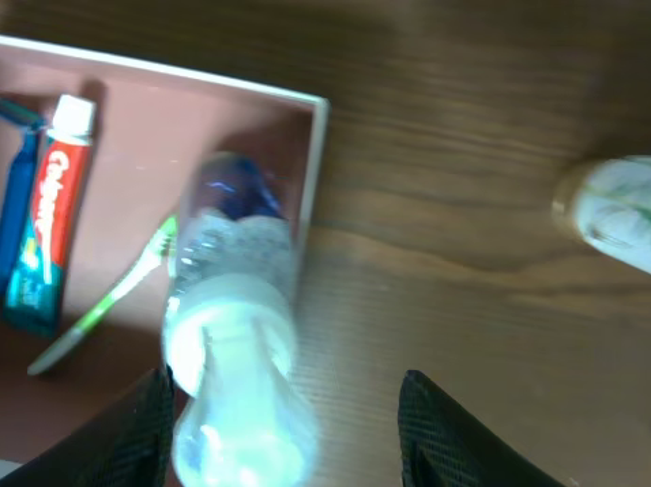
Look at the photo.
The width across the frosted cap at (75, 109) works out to 20 millimetres.
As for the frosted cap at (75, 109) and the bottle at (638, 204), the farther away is the frosted cap.
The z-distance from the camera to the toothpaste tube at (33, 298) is 260 millimetres.
